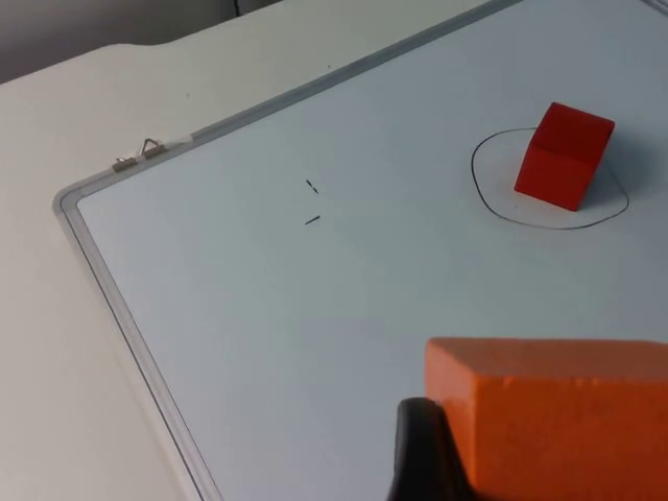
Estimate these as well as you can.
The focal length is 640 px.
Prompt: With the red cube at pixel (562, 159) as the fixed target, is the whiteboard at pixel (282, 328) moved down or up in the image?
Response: up

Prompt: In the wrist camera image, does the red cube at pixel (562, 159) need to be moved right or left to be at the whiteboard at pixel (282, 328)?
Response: left

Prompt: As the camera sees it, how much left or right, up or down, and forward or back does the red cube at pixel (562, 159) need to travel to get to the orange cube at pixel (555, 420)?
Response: left: 12.6 cm, down: 9.4 cm, back: 35.8 cm

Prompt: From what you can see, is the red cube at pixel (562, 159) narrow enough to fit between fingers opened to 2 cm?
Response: no

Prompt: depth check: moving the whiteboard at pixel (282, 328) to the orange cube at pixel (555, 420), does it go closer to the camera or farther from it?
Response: closer

